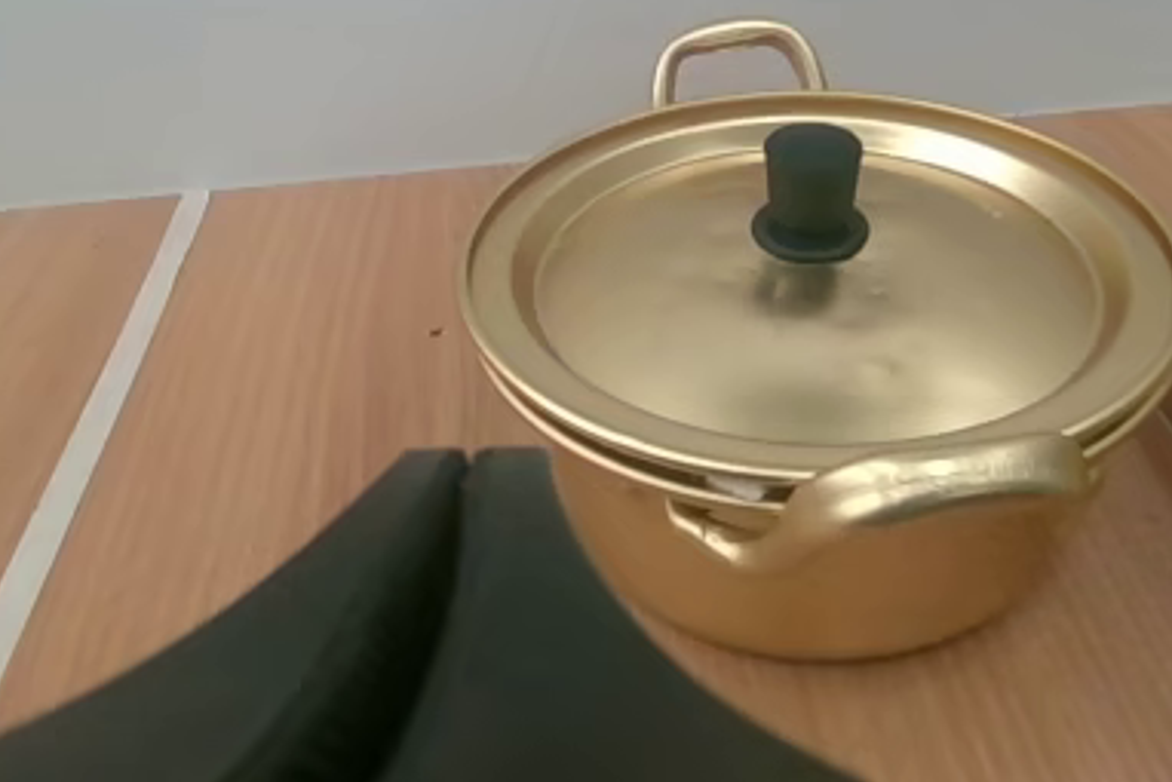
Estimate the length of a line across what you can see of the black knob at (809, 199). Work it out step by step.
Actual size ~ 3.3 cm
Edges: (809, 124), (809, 262)
Apparent size = 262 - 124 = 138 px
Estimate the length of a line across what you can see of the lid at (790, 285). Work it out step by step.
Actual size ~ 16.8 cm
Edges: (470, 325), (1170, 238)
Apparent size = sqrt((1170 - 470)**2 + (325 - 238)**2) = 705 px
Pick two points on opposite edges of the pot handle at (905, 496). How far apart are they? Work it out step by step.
Actual size ~ 7.5 cm
Edges: (696, 542), (1085, 457)
Apparent size = sqrt((1085 - 696)**2 + (542 - 457)**2) = 398 px
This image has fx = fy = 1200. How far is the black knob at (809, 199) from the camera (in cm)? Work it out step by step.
Distance from the camera = focal length * actual size / apparent size = 1200 * 3.3 / 138 = 28.7 cm
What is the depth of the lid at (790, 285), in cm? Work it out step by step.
Distance from the camera = focal length * actual size / apparent size = 1200 * 16.8 / 705 = 28.6 cm
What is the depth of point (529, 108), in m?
0.493
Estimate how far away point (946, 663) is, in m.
0.274
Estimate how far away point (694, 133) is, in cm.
35.3
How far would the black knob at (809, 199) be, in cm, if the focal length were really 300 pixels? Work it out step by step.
Distance from the camera = focal length * actual size / apparent size = 300 * 3.3 / 138 = 7.2 cm
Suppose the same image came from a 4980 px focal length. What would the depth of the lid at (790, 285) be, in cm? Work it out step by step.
Distance from the camera = focal length * actual size / apparent size = 4980 * 16.8 / 705 = 118.7 cm
